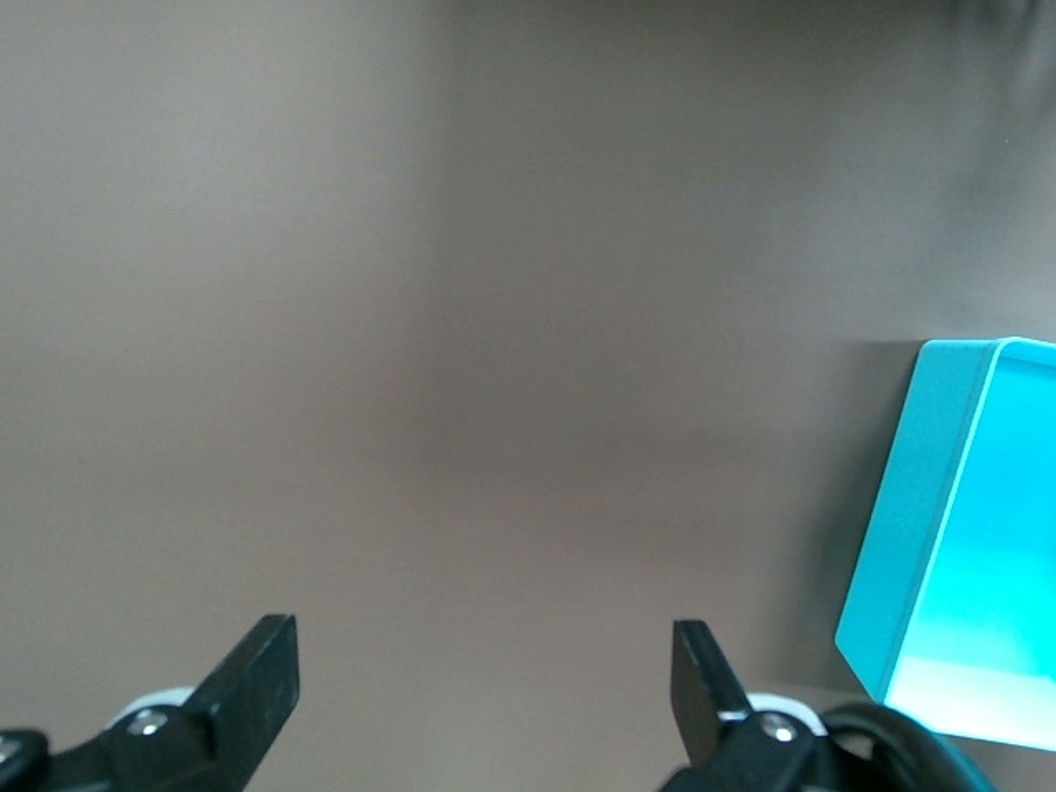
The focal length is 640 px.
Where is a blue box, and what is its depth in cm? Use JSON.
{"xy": [947, 622], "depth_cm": 60.6}
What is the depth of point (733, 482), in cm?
57.4
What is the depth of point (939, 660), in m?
0.612
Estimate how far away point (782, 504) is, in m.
0.580
